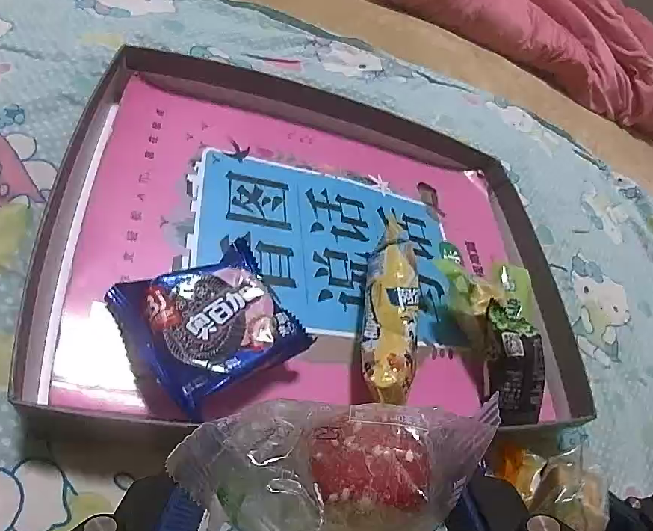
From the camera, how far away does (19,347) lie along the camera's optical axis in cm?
12.9

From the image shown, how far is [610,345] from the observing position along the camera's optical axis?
0.341 metres

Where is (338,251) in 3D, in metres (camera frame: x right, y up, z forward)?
(0.007, 0.008, 0.258)

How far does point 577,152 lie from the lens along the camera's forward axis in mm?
565

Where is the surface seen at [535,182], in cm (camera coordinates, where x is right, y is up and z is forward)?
(21.0, 8.8, 42.9)

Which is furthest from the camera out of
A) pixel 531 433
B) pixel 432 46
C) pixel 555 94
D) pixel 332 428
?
pixel 555 94

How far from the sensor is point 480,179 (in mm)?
364

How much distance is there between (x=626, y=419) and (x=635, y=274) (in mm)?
216

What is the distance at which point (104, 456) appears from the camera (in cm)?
15.0

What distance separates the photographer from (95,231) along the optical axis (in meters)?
0.198

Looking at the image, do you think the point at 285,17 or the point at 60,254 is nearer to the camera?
the point at 60,254

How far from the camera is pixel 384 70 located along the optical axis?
1.409ft

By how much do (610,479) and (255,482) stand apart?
283 mm

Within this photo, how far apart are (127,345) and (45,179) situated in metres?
0.104

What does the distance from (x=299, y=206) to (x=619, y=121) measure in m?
1.010

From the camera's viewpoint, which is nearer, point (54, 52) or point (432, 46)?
point (54, 52)

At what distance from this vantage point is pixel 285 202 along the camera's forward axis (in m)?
0.265
